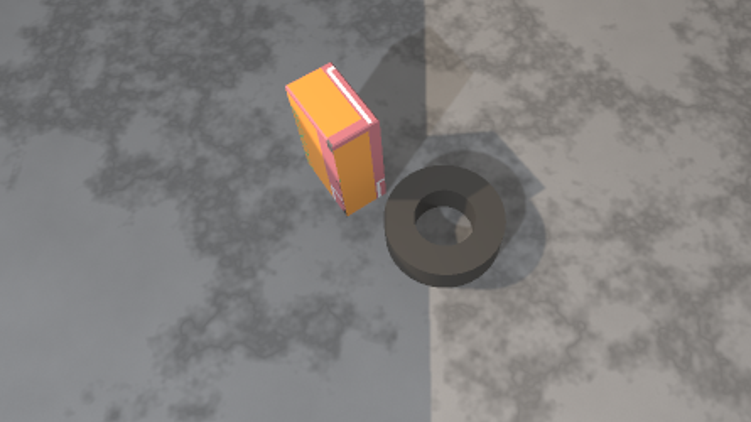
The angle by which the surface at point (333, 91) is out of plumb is 90 deg.
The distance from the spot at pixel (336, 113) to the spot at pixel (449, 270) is 3.7 inches.
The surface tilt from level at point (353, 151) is 90 deg.
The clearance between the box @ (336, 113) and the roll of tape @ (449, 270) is 0.3 inches.
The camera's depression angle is 63 deg.
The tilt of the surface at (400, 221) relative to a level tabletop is 0 deg.
